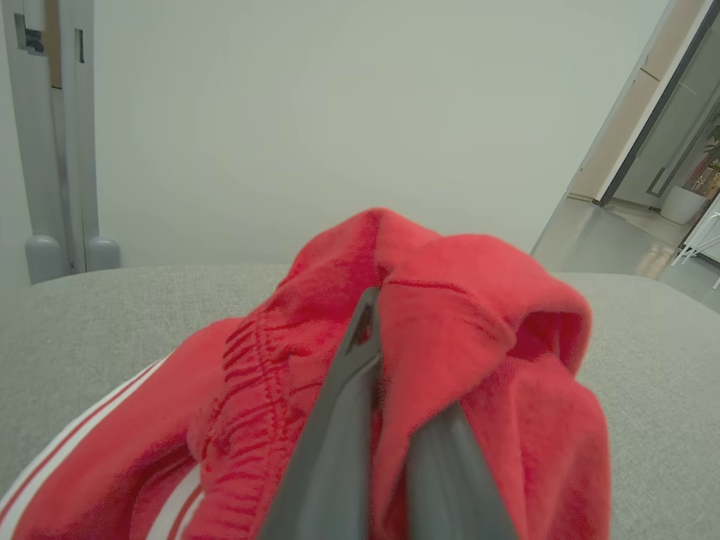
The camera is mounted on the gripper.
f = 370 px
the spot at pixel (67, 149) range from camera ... 46 cm
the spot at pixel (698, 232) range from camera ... 279 cm
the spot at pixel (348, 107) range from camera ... 57 cm
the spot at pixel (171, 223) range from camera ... 56 cm
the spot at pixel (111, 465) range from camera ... 14 cm
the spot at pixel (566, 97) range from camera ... 74 cm
